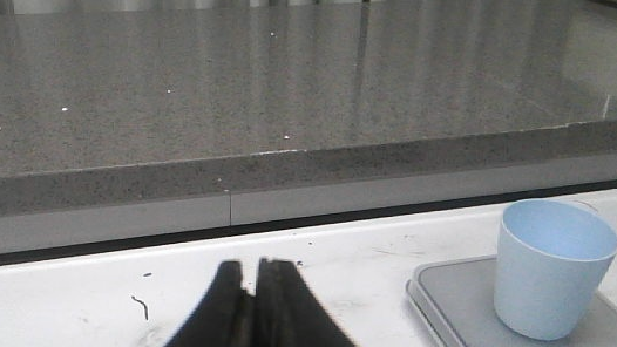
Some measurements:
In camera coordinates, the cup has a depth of 39.8cm.
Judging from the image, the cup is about 10.1cm long.
